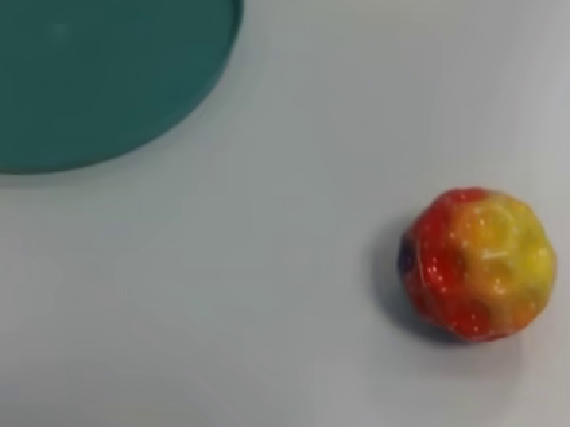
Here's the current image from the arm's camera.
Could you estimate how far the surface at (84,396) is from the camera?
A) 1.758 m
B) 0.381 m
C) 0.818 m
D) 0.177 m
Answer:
B
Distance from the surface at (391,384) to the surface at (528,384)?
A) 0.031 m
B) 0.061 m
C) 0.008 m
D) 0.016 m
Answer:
B
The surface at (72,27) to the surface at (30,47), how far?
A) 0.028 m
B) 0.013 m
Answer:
A
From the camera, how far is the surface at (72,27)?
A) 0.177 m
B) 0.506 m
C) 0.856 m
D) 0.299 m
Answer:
B
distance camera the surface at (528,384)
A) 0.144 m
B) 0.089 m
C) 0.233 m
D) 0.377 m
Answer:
D
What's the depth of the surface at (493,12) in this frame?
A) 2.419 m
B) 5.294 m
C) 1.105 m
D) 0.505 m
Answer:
D
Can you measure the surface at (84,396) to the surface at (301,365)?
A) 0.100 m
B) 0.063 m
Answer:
A
